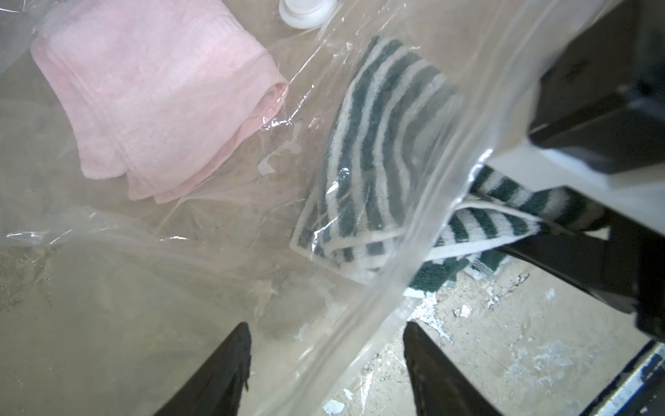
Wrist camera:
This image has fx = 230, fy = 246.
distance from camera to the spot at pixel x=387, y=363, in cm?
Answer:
19.2 cm
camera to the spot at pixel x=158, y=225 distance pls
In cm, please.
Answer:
21.9 cm
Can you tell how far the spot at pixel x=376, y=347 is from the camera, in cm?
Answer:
19.5 cm
